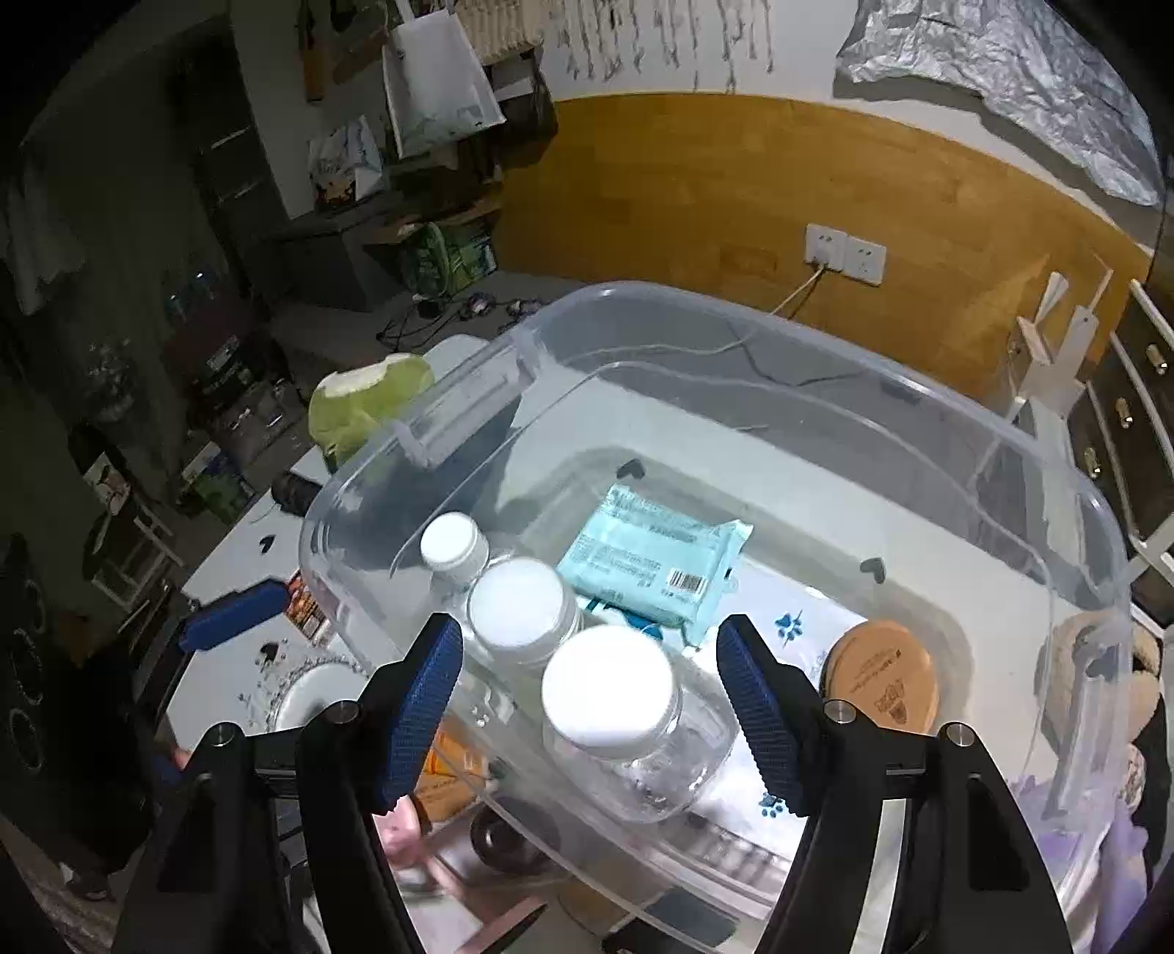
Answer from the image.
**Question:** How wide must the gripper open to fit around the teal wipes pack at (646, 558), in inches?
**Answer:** 3.4 inches

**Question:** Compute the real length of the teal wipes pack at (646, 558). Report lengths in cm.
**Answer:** 12.4 centimeters

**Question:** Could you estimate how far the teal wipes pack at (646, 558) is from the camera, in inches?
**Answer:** 13.6 inches

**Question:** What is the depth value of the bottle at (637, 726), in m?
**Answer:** 0.090 meters

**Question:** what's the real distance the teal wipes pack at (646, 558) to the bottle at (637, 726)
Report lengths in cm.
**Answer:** 25.6 centimeters

